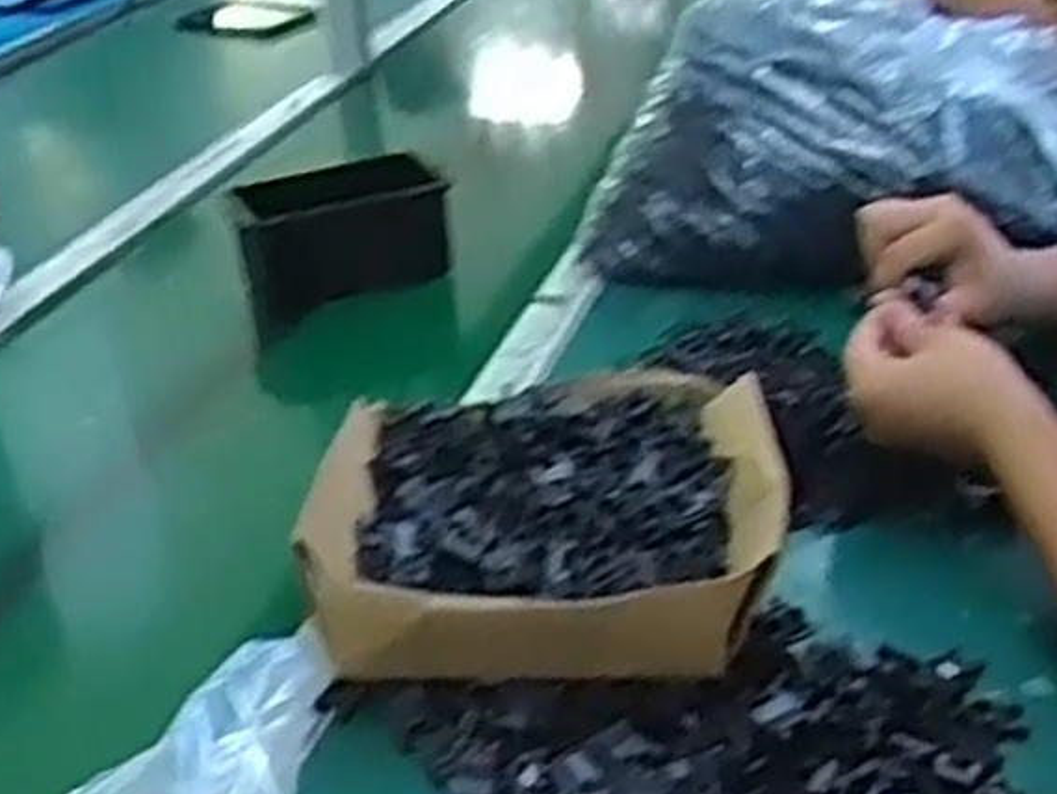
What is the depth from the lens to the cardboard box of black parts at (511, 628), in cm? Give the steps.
Opposite edges: (296, 558), (790, 524)
Physical span parallel to the image plane ≈ 26.9 cm
Apparent span = sqrt((790 - 296)^2 + (558 - 524)^2) = 495 px
Focal length ≈ 1450 px
Depth = focal length * physical span / apparent span = 1450 * 26.9 / 495 = 78.8 cm
